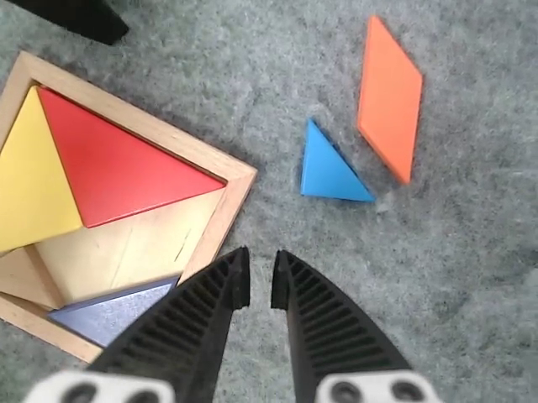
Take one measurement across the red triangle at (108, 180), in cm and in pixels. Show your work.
Actual size ≈ 4.7 cm
Edge pixels: (85, 225), (133, 135)
Size in the image = √((133 − 85)² + (225 − 135)²) = 102 px
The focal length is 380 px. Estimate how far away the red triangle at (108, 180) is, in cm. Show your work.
Depth = focal length × actual size / size in the image = 380 × 4.7 / 102 = 17.5 cm
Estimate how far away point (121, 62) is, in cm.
17.8
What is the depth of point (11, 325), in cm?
19.1
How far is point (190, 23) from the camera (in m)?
0.175
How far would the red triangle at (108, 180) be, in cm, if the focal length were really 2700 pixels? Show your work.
Depth = focal length × actual size / size in the image = 2700 × 4.7 / 102 = 124.4 cm
